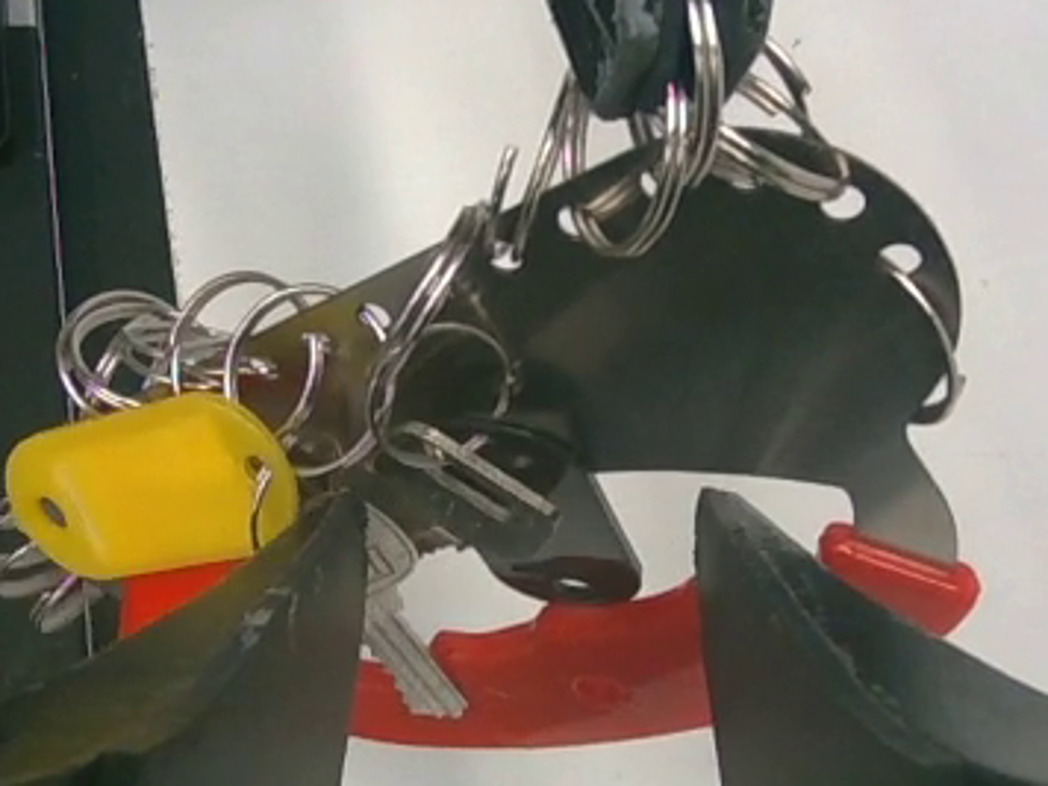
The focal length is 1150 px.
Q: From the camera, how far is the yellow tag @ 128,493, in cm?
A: roughly 15.1 cm
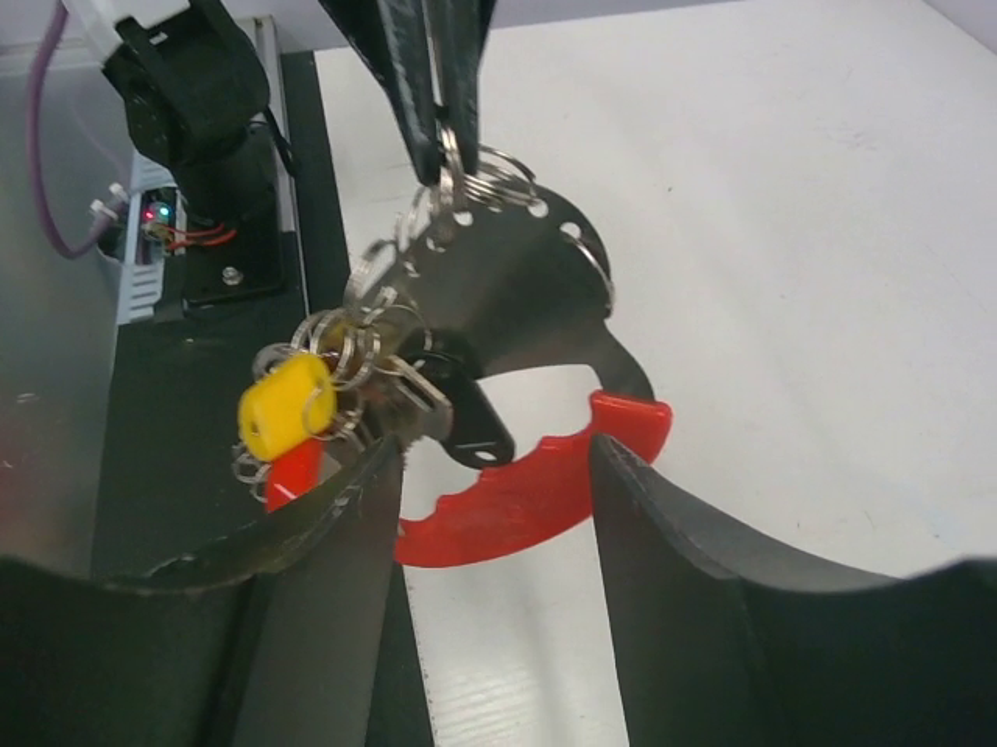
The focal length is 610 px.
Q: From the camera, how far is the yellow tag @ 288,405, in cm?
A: roughly 16.3 cm
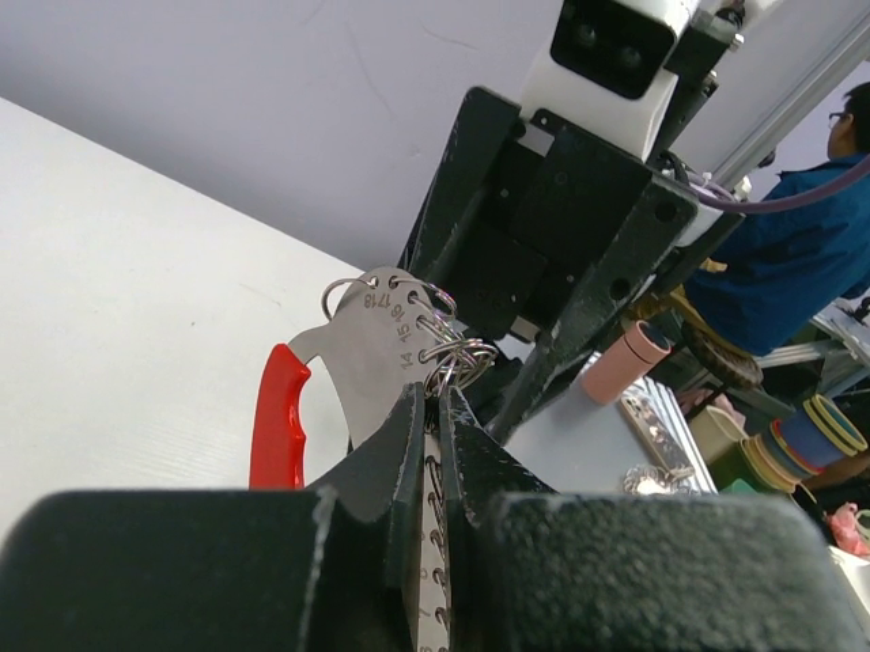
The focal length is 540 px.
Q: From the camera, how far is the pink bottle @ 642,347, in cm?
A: roughly 77.6 cm
